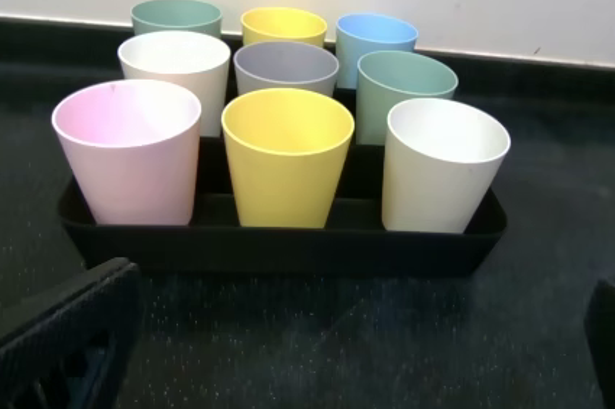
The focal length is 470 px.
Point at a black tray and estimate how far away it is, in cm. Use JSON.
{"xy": [210, 246], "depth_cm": 27.0}
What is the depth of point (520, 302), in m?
0.296
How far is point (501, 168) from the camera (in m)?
0.423
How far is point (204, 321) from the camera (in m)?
0.259
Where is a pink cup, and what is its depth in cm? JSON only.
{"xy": [126, 122], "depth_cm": 29.0}
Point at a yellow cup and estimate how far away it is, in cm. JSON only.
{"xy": [287, 125], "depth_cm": 31.2}
